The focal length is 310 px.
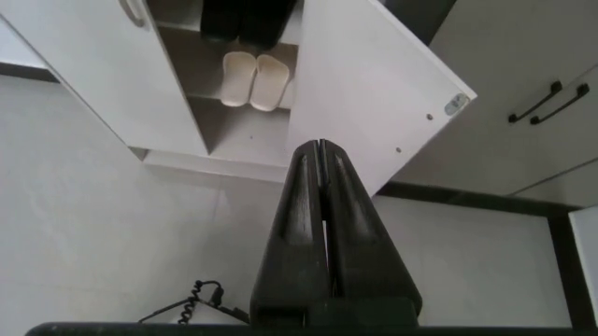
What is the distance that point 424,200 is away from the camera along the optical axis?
122.4 cm

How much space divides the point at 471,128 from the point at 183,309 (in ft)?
3.390

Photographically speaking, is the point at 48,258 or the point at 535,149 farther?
the point at 48,258

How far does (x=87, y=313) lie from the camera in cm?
104.6

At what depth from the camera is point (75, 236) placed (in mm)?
1143

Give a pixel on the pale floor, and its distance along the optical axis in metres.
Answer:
(93, 205), 1.199 metres

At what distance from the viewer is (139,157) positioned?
1.240m

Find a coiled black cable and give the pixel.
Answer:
[192,298]

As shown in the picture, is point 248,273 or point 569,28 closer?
point 569,28

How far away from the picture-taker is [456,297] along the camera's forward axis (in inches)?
43.61

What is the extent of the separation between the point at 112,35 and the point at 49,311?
103.3 centimetres

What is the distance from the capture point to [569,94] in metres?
0.556

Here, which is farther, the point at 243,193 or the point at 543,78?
the point at 243,193

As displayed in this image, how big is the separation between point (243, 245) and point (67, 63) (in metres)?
0.789

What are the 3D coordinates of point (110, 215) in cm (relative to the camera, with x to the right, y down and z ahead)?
(-72.6, 18.8, 118.6)

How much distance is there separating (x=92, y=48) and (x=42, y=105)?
1.010 m

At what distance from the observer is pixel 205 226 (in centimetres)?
117.9

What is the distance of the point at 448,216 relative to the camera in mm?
1214

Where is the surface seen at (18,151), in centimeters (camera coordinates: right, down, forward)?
(-116.6, -6.3, 127.3)
